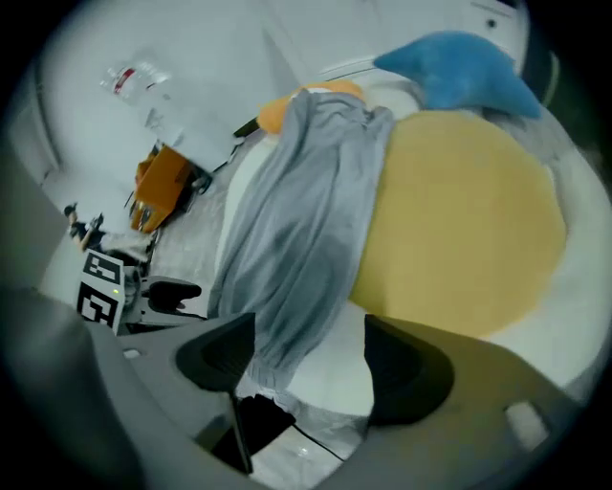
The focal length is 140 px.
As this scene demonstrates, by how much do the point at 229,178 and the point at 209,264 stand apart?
612 mm

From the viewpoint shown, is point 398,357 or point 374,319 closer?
point 398,357

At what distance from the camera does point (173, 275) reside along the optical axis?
0.960 meters

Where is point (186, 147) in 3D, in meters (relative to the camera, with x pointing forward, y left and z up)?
(0.785, 0.917, 0.745)

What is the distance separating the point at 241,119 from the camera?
2.795 feet

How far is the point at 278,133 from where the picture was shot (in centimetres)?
29.1

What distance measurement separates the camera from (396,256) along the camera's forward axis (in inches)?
5.22

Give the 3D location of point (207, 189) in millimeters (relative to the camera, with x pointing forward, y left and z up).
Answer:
(1043, 844, 481)

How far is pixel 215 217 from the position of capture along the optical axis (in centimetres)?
82.3

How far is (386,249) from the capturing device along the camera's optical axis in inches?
5.46

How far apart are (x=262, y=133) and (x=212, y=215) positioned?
703 mm

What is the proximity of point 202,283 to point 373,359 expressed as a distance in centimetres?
92.2

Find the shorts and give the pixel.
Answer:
(296, 230)

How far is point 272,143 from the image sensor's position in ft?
1.018

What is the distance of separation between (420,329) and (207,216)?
115.8 centimetres

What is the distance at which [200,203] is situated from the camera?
1032 millimetres
